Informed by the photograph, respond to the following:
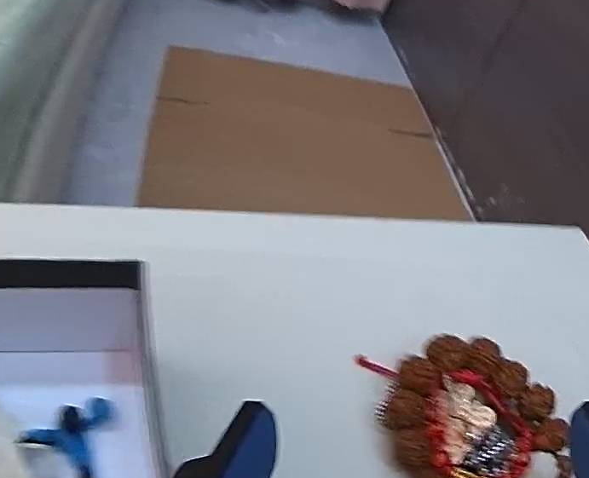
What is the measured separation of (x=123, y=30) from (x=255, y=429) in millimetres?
1379

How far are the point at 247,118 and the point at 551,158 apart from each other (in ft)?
2.077

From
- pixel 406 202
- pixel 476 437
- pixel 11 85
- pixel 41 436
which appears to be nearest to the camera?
pixel 41 436

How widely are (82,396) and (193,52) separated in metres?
1.205

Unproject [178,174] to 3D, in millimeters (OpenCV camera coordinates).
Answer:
(-218, -120, 958)

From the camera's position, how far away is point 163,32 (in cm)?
129.8

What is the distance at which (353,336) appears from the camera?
0.828 feet

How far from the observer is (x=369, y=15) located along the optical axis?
5.647 feet

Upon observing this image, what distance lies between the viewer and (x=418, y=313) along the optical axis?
27.1 centimetres

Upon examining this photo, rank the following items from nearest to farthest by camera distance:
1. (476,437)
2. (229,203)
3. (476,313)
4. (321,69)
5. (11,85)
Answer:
(476,437) → (476,313) → (11,85) → (229,203) → (321,69)

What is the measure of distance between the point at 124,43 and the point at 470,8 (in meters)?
0.866

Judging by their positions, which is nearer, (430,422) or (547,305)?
(430,422)

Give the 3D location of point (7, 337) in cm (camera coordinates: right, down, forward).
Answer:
(-12.0, 3.7, 18.9)

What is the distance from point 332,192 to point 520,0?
58.7 centimetres

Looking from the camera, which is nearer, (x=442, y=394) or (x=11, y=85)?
(x=442, y=394)

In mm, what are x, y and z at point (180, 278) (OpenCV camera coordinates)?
(-56, 18, 250)

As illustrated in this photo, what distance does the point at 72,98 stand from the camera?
2.310 feet

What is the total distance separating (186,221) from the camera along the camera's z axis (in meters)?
0.275

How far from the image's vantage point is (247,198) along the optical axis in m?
0.958

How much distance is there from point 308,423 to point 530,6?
1.042m

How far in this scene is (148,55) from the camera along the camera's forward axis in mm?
1206

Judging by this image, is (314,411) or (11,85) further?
(11,85)

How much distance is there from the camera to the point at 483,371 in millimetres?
222
